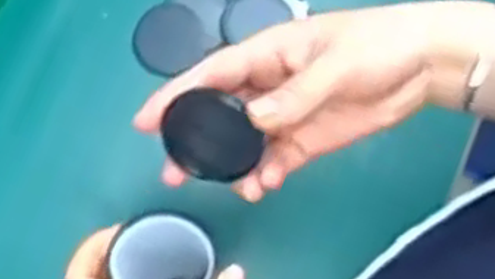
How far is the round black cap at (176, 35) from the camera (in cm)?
65.1
